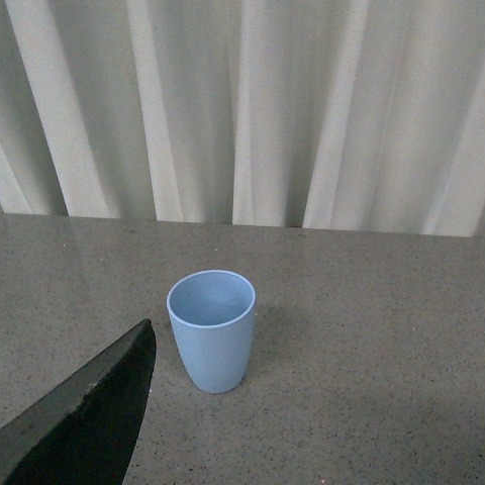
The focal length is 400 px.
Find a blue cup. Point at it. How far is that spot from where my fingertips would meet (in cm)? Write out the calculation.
Where the fingertips would meet: pixel (316, 333), depth ≈ 10.2 cm
Blue cup: pixel (212, 327), depth ≈ 33.0 cm
Forward = object depth − fingertip depth = 33.0 − 10.2 = 22.8 cm
Right of the fingertips ≈ -6.5 cm
Down from the fingertips ≈ 4.3 cm
Distance = √(forward² + right² + down²) = √(22.8² + (-6.5)² + 4.3²) = 24.1 cm
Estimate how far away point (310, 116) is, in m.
0.60
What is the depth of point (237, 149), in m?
0.60
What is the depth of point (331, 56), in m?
0.54
